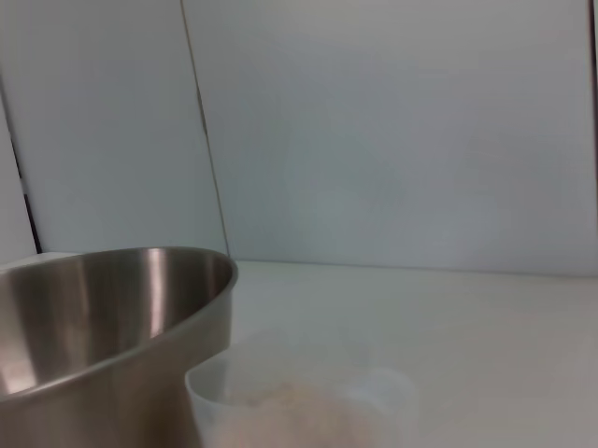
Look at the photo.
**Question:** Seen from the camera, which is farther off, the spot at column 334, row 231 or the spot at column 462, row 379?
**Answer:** the spot at column 334, row 231

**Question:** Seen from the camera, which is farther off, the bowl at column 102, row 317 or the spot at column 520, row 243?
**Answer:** the spot at column 520, row 243

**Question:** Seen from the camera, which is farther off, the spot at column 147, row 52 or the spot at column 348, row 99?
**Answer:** the spot at column 147, row 52

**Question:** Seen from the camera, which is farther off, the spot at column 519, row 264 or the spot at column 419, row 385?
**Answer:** the spot at column 519, row 264

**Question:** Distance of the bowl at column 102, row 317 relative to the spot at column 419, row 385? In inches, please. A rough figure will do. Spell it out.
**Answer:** eight inches

